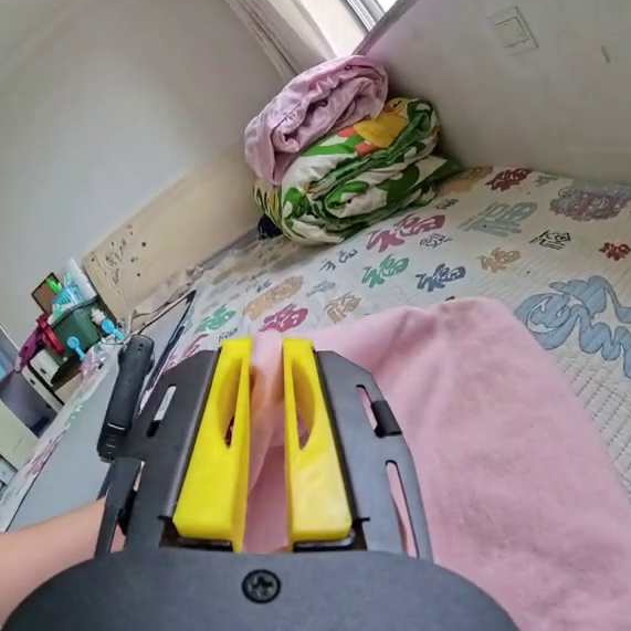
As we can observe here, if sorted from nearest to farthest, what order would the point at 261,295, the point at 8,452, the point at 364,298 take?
the point at 364,298
the point at 261,295
the point at 8,452

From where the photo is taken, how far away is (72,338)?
2.692 metres

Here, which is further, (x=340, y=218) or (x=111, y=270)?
(x=111, y=270)

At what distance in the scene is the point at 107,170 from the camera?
2.643 metres

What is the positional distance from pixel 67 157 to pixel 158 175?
111.4cm

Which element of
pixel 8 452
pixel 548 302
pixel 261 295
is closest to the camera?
pixel 548 302

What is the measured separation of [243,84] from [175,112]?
71.8 centimetres

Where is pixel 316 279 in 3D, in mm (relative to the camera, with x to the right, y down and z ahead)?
(6, -141, 1212)

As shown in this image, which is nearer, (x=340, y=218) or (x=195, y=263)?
(x=340, y=218)

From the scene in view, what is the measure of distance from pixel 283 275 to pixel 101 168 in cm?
270.8

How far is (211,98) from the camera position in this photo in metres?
2.595

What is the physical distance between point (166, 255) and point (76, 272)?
1115 mm

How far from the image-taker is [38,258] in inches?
108.29

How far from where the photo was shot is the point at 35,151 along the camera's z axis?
235.4 cm

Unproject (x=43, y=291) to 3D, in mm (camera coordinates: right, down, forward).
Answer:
(-3157, -394, 2811)

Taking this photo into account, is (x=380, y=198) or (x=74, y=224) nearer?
(x=380, y=198)

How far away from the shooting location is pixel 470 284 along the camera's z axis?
2.346 ft

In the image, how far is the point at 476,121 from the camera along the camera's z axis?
1230mm

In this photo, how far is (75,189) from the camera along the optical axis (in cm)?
262.4

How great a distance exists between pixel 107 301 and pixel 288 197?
2731 millimetres

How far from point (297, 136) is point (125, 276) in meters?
2.540

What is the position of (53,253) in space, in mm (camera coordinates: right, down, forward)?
(-2952, -820, 2783)

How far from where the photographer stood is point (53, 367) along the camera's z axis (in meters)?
2.680
